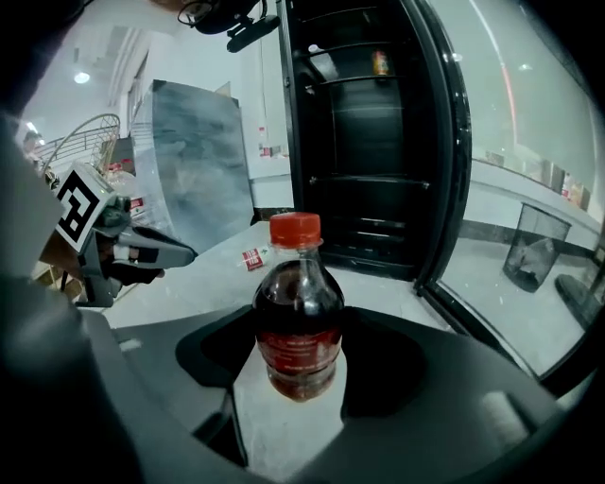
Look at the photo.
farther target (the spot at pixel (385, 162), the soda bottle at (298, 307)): The spot at pixel (385, 162).
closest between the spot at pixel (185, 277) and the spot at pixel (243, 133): The spot at pixel (185, 277).
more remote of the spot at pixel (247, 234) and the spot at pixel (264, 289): The spot at pixel (247, 234).
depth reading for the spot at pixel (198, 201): 550 mm.
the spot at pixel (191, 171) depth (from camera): 494 mm.
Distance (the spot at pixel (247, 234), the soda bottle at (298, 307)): 757 mm.
